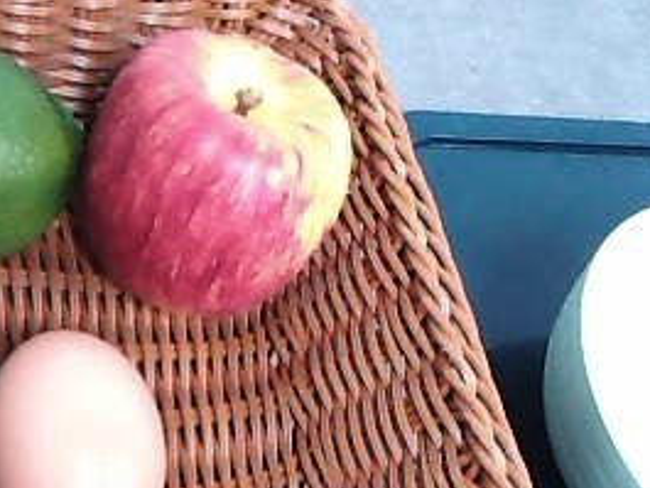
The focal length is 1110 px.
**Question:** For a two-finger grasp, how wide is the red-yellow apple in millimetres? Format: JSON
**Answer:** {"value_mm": 66}

